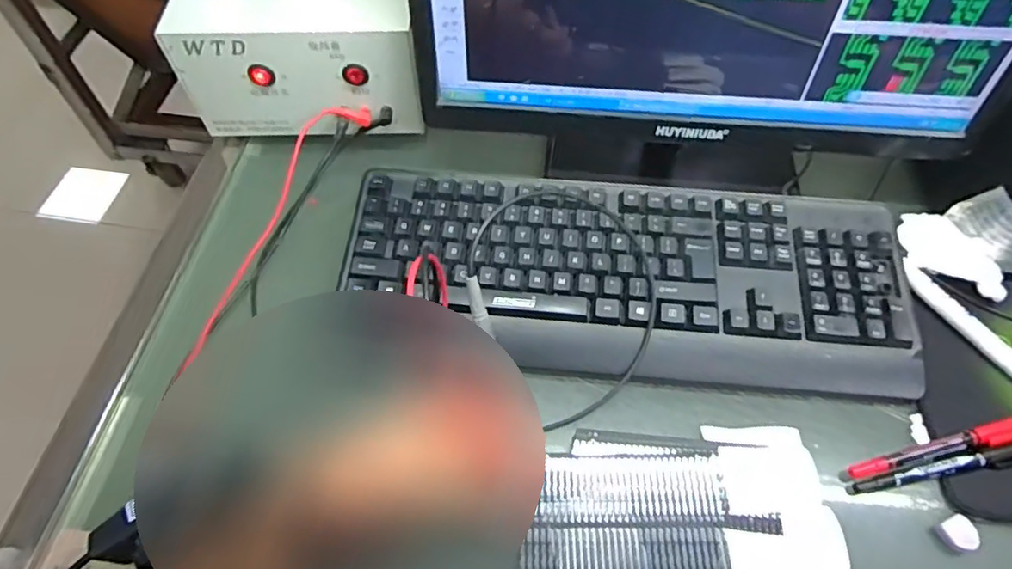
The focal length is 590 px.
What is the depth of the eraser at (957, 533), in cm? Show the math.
Endpoints: (949, 516), (973, 551)
Physical size ≈ 2.8 cm
Size in the image = √((973 − 949)² + (551 − 516)²) = 42 px
Depth = focal length × physical size / size in the image = 590 × 2.8 / 42 = 39.3 cm
